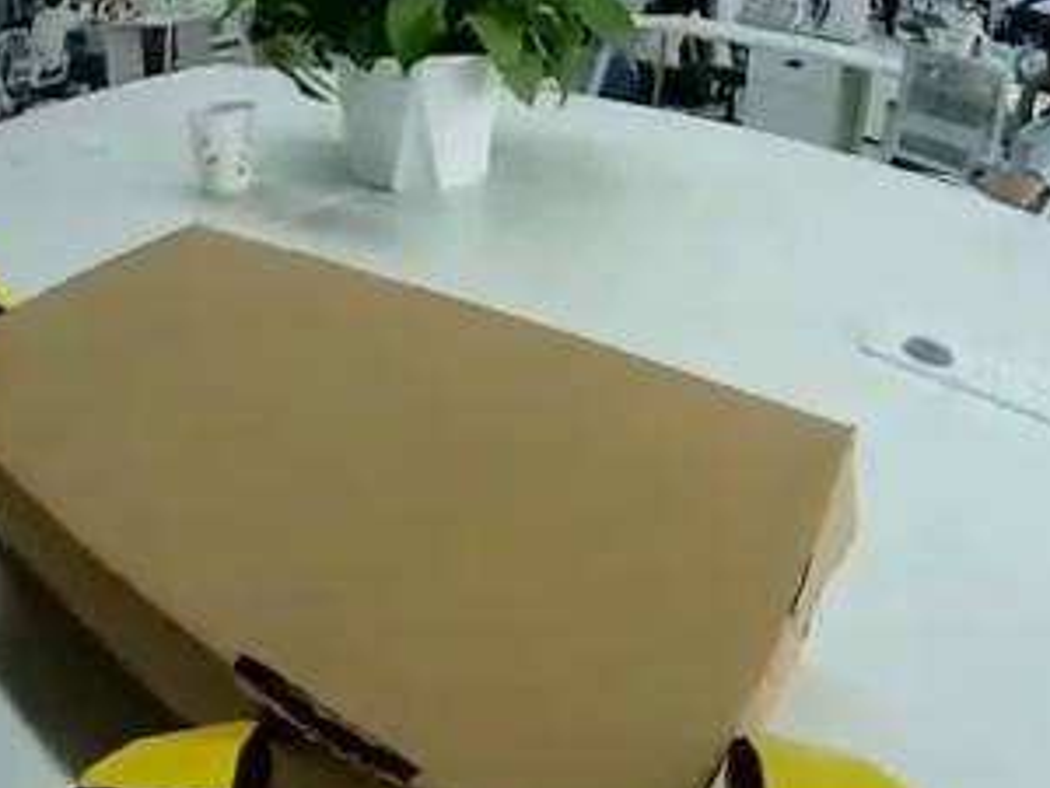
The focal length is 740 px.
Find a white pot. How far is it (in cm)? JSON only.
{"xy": [414, 127], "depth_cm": 61.0}
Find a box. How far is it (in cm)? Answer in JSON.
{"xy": [509, 558], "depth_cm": 13.6}
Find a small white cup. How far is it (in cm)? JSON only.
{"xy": [222, 127], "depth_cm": 62.6}
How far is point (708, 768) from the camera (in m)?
0.099
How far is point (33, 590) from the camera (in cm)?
24.9
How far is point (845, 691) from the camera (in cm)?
22.1
